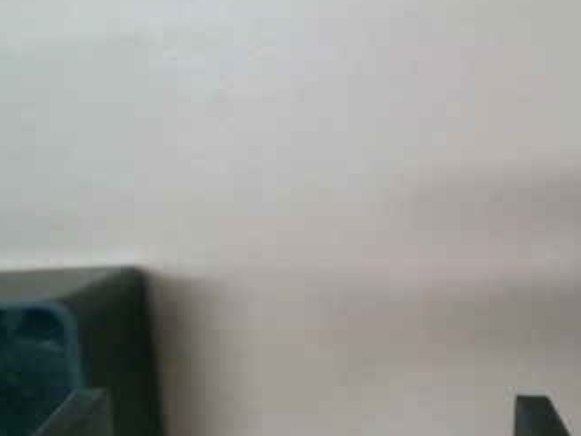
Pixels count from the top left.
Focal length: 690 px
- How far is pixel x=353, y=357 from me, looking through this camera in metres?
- Around 0.424 meters
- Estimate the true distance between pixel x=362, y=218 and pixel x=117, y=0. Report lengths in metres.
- Around 0.197 meters
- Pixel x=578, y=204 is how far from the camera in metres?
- Around 0.375 meters
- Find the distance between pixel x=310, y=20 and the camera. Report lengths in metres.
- Around 0.392 meters
